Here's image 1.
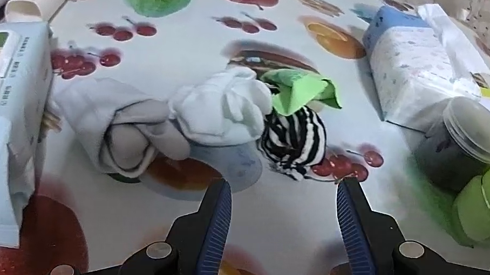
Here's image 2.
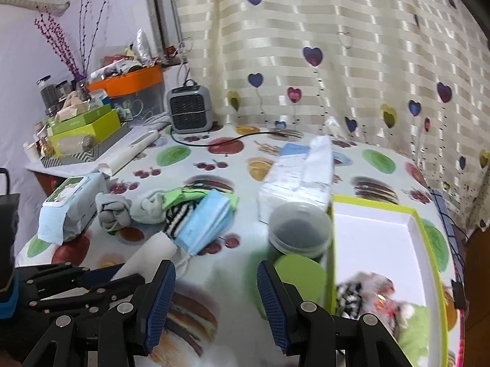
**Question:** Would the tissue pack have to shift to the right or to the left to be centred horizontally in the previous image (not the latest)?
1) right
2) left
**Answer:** 2

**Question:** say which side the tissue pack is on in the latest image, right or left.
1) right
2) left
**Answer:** 2

